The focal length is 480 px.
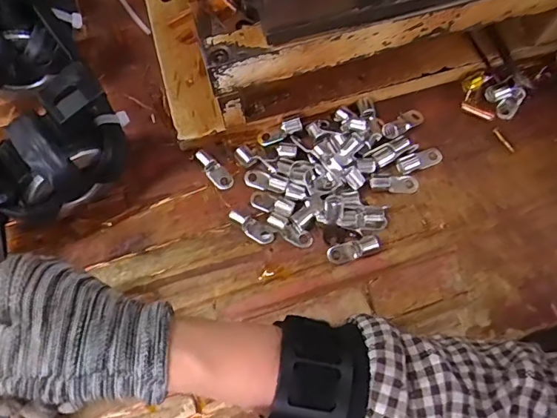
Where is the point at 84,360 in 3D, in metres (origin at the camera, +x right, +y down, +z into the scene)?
(-0.083, 0.065, 0.204)

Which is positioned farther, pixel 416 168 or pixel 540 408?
pixel 416 168

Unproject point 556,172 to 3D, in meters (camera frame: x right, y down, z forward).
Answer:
(0.183, -0.024, 0.313)

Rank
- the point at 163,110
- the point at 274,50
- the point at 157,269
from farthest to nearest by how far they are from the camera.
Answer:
the point at 163,110, the point at 157,269, the point at 274,50

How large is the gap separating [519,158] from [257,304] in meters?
0.197

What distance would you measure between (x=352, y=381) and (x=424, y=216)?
5.12 inches

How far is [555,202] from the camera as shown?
0.306 m

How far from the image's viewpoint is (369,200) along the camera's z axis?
0.315 m

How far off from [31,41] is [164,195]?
12.8cm

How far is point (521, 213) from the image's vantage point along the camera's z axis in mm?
308

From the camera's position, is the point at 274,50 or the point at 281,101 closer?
the point at 274,50

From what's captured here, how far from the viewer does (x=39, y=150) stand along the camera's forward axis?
0.839ft

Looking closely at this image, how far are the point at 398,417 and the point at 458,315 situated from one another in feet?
0.329

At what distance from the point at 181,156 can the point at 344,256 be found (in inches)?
5.18

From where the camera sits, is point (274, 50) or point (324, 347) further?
point (274, 50)

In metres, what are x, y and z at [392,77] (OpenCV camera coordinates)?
(0.079, -0.091, 0.330)

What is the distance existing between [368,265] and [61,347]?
18.0 centimetres

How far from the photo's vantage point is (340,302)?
0.960 ft

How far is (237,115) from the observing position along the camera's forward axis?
308mm

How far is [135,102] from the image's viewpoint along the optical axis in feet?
1.142

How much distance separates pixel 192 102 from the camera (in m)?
0.329

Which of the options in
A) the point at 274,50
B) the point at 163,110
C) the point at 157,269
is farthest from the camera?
the point at 163,110

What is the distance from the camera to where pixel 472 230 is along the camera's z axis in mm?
303
